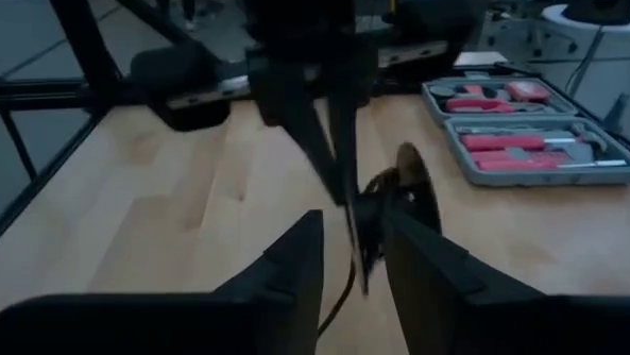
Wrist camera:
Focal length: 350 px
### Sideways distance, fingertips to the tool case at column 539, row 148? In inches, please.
10.4 in right

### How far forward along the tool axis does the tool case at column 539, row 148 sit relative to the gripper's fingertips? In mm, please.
318 mm

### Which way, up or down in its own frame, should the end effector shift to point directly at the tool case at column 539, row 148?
down

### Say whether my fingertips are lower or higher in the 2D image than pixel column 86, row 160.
lower

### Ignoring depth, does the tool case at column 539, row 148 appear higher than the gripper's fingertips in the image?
yes

